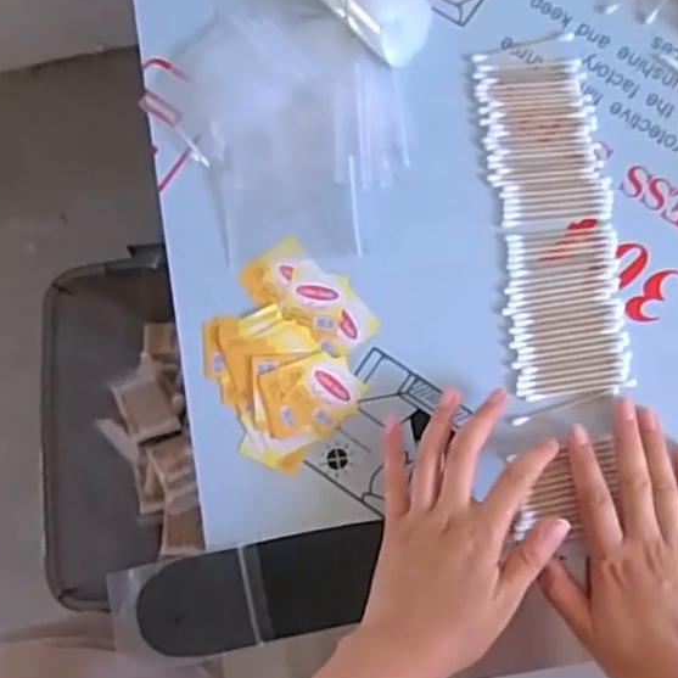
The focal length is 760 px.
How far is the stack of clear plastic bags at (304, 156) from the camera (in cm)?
53.2
